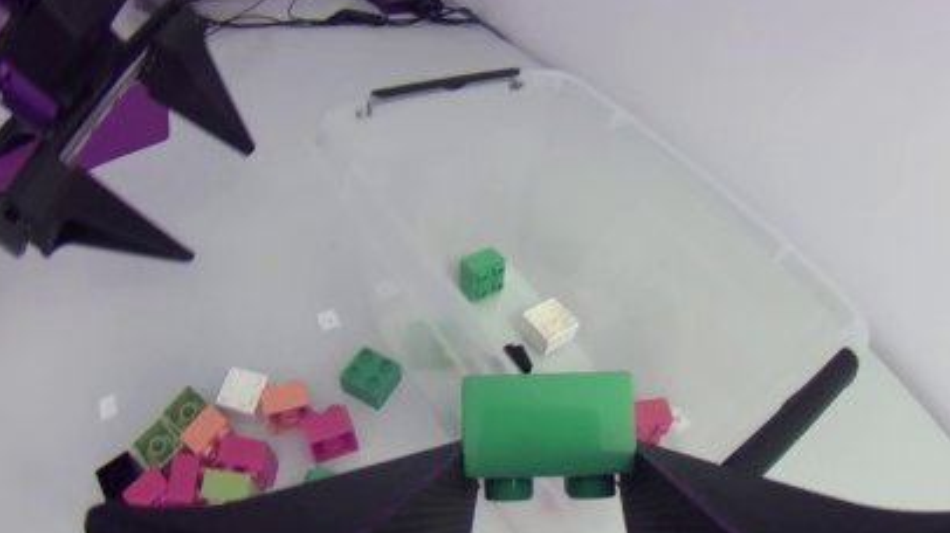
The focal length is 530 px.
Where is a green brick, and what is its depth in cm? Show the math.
Location: (546, 419)
Edge pixels: (462, 435), (637, 435)
Size in pixels = 637 - 462 = 175 px
Actual size ≈ 3.2 cm
Depth = focal length × actual size / size in pixels = 530 × 3.2 / 175 = 9.7 cm
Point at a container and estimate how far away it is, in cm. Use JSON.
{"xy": [731, 234], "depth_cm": 29.4}
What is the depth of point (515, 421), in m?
0.096
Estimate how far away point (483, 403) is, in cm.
9.6
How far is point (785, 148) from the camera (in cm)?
53.2
